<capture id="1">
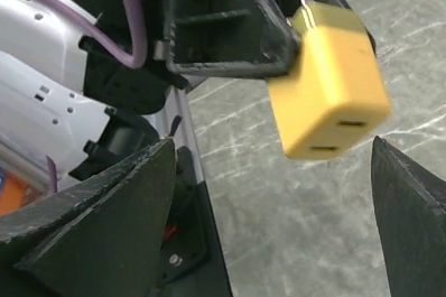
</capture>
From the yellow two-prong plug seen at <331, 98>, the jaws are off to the left as seen in the photo.
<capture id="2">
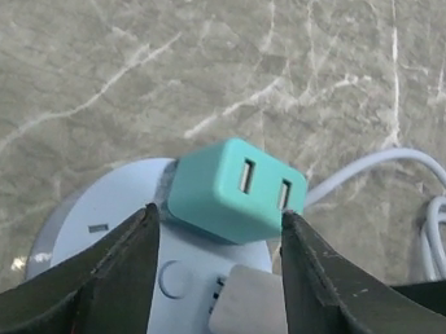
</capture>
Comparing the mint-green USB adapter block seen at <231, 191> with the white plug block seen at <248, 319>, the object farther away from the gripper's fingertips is the white plug block.
